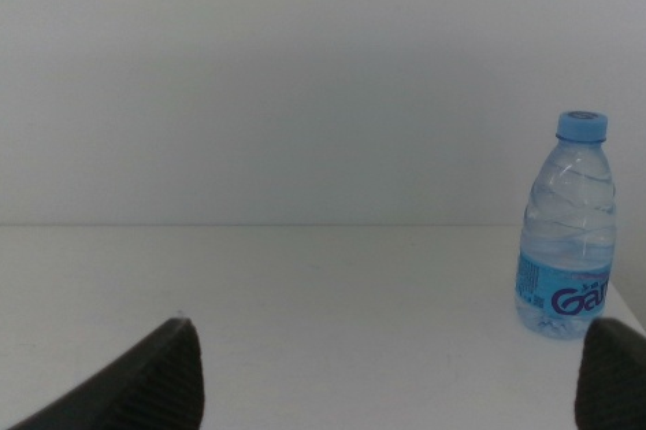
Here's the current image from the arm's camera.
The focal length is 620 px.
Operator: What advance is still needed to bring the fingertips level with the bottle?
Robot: 30.2 cm
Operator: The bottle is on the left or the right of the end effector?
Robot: right
